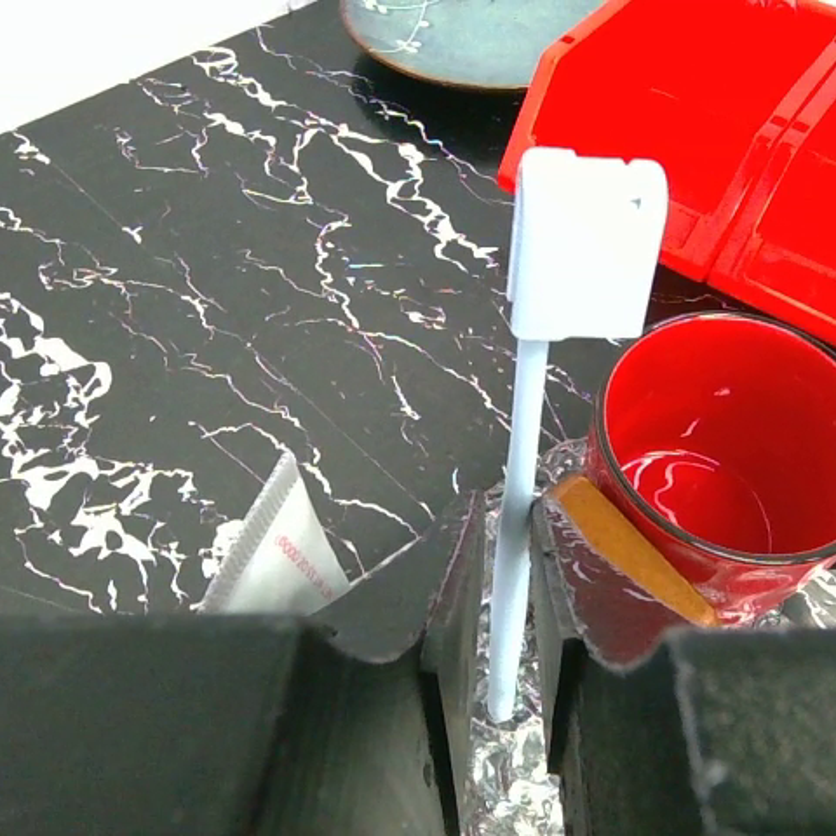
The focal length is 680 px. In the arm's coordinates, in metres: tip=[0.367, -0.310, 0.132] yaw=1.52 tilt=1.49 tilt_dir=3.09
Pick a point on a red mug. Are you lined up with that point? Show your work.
Red mug: pixel (742, 444)
Going straight down, the gripper lands at: (505, 512)
Gap right in the picture ≈ 0.092 m
Gap up in the picture ≈ 0.076 m
Picture right, in the arm's axes = (cos(yaw), sin(yaw)) = (cos(1.52), sin(1.52)) = (0.051, 0.999)
Picture up, in the arm's axes = (-sin(yaw), cos(yaw)) = (-0.999, 0.051)
Move = gap right × picture right + gap up × picture up = 0.092 × (0.051, 0.999) + 0.076 × (-0.999, 0.051) = (-0.071, 0.096) m
Goal = tip + move = (0.367, -0.310) + (-0.071, 0.096) = (0.296, -0.214) m
Distance to move = √((-0.071)² + 0.096²) = 0.119 m
Lined up (within 0.02 m)? 0.119 ≥ 0.02, so no
